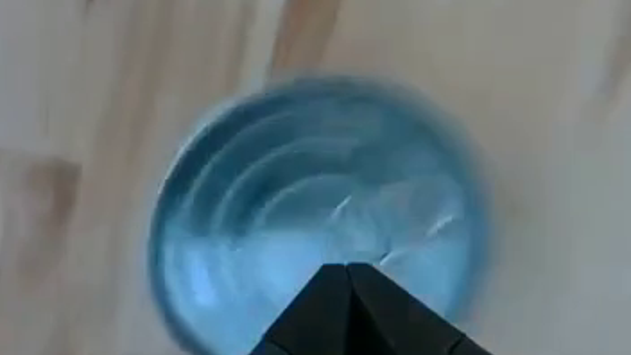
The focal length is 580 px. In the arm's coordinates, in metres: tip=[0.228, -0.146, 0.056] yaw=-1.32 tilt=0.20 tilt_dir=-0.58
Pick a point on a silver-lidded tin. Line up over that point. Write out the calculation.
Silver-lidded tin: pixel (323, 176)
Spot straight below the gripper: (298, 209)
Offset right in the image ≈ 0.008 m
Offset up in the image ≈ 0.010 m
Image right, in the arm's axes = (cos(yaw), sin(yaw)) = (cos(-1.32), sin(-1.32)) = (0.248, -0.969)
Image up, in the arm's axes = (-sin(yaw), cos(yaw)) = (0.969, 0.248)
Move = offset right × image right + offset up × image up = 0.008 × (0.248, -0.969) + 0.010 × (0.969, 0.248) = (0.012, -0.005) m
New position = tip + move = (0.228, -0.146) + (0.012, -0.005) = (0.240, -0.151) m
Distance to move = √(0.012² + (-0.005)²) = 0.013 m
Lined up before the move (within 0.02 m)? 0.013 < 0.02, so yes
